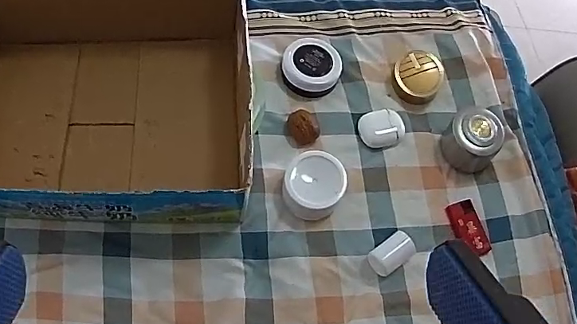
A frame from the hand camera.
Taking the red box at (467, 225) as the fixed target, in which direction, right or left, must the white round jar at (313, 185) travel within the frame? Answer in JSON.
=> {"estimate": "right"}
Relative to the silver tin at (472, 141), tell me if the white round jar at (313, 185) is right or left in the image. Answer in JSON.
=> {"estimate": "left"}
In the photo, is the silver tin at (472, 141) right or left of the black-and-white round jar at (311, 66)? Answer in JSON.
=> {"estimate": "right"}
